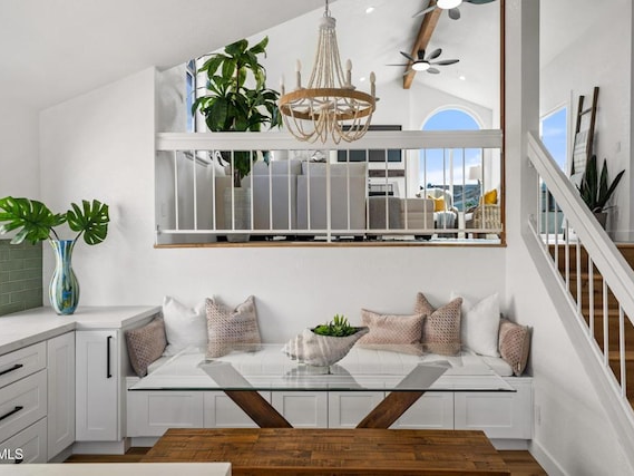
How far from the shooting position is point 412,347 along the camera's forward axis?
296cm

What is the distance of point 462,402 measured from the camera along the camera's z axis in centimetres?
345

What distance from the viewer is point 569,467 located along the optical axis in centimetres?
283

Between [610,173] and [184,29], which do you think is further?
[610,173]

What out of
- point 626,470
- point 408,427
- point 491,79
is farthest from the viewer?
point 491,79

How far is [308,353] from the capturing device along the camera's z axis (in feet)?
8.19

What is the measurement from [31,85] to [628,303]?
12.2 ft

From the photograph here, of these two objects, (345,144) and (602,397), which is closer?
(602,397)

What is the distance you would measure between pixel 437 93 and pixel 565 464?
925 cm

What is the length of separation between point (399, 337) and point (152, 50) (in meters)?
2.64

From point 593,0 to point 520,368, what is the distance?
4240mm

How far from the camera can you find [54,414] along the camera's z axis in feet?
10.3

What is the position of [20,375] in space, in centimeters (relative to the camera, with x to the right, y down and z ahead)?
(-151, 70, 281)

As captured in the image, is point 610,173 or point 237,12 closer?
point 237,12

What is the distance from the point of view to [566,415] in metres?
2.88

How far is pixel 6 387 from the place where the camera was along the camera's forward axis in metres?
2.71

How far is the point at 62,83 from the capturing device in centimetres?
379

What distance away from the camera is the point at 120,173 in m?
4.00

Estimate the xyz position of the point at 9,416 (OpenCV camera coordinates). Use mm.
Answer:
(-1526, 885, 2737)

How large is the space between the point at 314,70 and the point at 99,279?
2.24 m

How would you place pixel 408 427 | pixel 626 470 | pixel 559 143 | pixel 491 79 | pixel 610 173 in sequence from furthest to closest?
1. pixel 491 79
2. pixel 559 143
3. pixel 610 173
4. pixel 408 427
5. pixel 626 470

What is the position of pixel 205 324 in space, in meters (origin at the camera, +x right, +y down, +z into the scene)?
(-0.78, 0.61, 3.82)

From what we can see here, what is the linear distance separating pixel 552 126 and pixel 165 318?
591 centimetres
